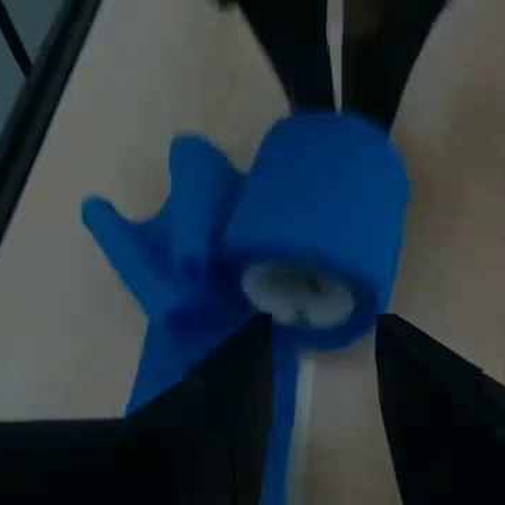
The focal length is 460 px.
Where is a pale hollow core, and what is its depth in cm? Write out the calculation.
Location: (307, 300)
Endpoints: (242, 284), (352, 309)
Size in pixels = √((352 - 242)² + (309 - 284)²) = 113 px
True size ≈ 2.8 cm
Depth = focal length · true size / size in pixels = 460 · 2.8 / 113 = 11.4 cm
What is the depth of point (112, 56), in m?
0.205
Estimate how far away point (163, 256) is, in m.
0.126
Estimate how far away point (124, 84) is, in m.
0.197
